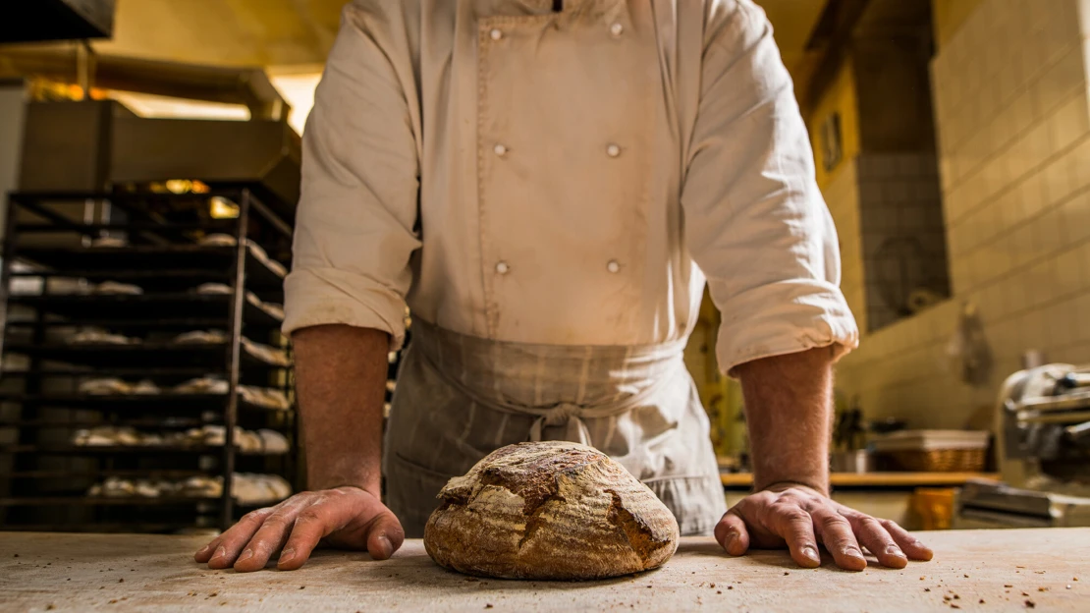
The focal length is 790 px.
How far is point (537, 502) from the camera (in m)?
0.719
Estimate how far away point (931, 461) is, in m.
3.039
